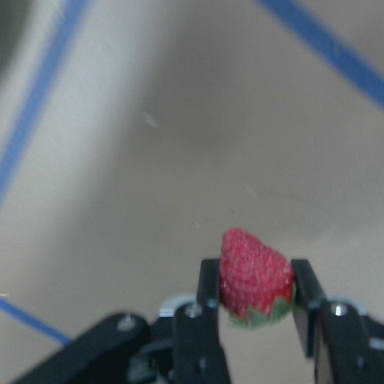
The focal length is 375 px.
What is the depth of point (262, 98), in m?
0.18
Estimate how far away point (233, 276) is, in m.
0.14
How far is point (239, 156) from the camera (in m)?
0.19
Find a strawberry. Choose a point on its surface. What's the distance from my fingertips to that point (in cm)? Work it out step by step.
Where the fingertips would meet: at (255, 281), depth ≈ 15.9 cm
Strawberry: at (254, 273), depth ≈ 13.4 cm
Forward = object depth − fingertip depth = 13.4 − 15.9 = -2.5 cm
Right of the fingertips ≈ -0.2 cm
Down from the fingertips ≈ -0.9 cm
Straight-line distance = √(forward² + right² + down²) = √((-2.5)² + (-0.2)² + (-0.9)²) = 2.7 cm
